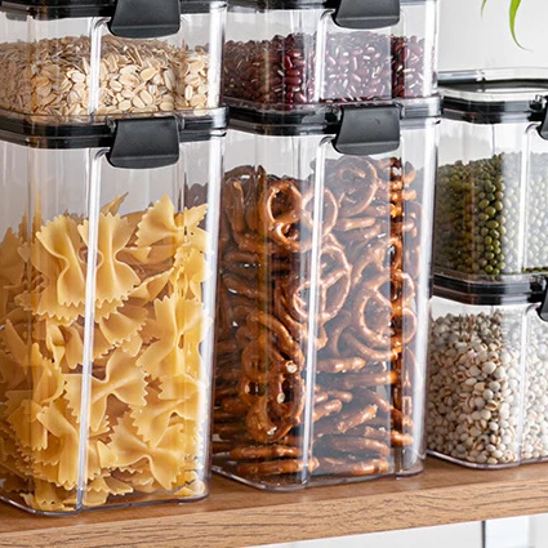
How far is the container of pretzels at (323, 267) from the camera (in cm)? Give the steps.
Endpoints: (331, 104), (316, 484)
Actual size ≈ 20.0 cm
Size in the image = sqrt((331 - 316)^2 + (484 - 104)^2) = 380 px
Focal length ≈ 4120 px
Distance from the camera = focal length * actual size / size in the image = 4120 * 20.0 / 380 = 216.8 cm
